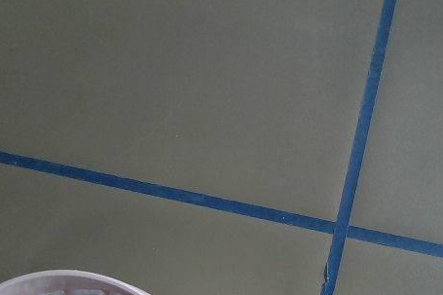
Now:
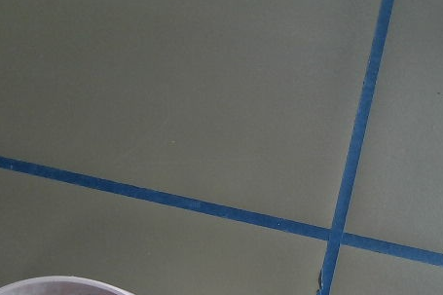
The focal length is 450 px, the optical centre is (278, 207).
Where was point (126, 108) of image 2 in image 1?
[129, 102]
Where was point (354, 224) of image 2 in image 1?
[360, 217]
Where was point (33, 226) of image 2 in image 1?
[38, 221]
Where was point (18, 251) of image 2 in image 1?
[22, 247]
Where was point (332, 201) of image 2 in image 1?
[337, 193]
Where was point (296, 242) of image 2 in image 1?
[301, 236]
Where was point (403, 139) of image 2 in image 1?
[409, 131]
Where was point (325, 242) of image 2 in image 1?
[330, 236]
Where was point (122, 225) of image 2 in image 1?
[126, 220]
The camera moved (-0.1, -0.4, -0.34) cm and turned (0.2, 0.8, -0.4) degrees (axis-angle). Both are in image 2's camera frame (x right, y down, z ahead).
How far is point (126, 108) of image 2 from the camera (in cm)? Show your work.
Same point in image 1: (129, 102)
Lens distortion: small
With the camera's turn undone = (129, 102) rotated by (-0.2, -0.8, 0.4) degrees = (123, 102)
Parallax in y = 102 - 108 = -6 px, too small to triangulate
Estimated depth ≈ 39.4 cm
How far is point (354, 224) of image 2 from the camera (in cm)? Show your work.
Same point in image 1: (360, 217)
Lens distortion: small
With the camera's turn undone = (360, 217) rotated by (-0.2, -0.8, 0.4) degrees = (353, 219)
Parallax in y = 219 - 224 = -5 px, too small to triangulate
Estimated depth ≈ 36.9 cm
